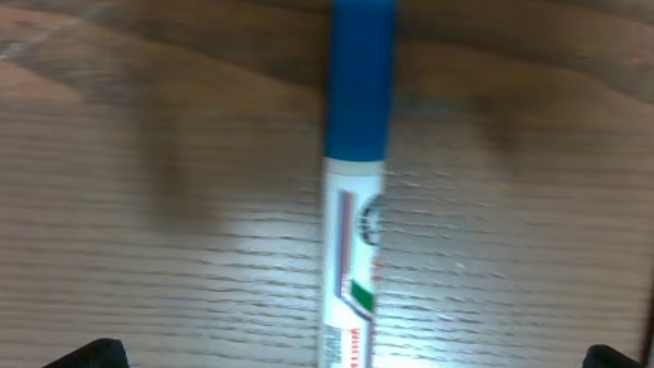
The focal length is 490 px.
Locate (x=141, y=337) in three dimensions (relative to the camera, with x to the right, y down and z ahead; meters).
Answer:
(-0.056, 0.046, 0.148)

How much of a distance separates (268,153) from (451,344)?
0.257 feet

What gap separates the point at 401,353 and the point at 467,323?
0.072ft

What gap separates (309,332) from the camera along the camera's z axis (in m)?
0.144

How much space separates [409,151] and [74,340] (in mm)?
115

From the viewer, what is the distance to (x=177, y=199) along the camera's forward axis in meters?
0.137

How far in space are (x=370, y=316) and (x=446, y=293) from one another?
26mm

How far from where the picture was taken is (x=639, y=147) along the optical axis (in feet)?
0.417

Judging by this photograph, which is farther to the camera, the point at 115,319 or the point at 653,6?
the point at 115,319

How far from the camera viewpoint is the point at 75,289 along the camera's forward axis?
0.476 feet

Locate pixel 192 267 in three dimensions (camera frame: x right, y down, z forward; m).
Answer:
(-0.039, 0.024, 0.141)

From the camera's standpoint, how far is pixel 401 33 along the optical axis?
0.124m

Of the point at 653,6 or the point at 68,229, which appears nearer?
the point at 653,6

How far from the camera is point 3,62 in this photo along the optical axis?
0.431 feet

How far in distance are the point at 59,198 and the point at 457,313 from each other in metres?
0.118

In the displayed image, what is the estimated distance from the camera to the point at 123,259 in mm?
142

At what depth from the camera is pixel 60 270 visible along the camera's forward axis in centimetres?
14.4

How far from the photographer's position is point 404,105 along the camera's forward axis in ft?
0.420

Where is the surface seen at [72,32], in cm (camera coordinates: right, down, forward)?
(-6.5, -3.9, 12.9)

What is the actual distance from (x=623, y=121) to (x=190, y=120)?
116mm
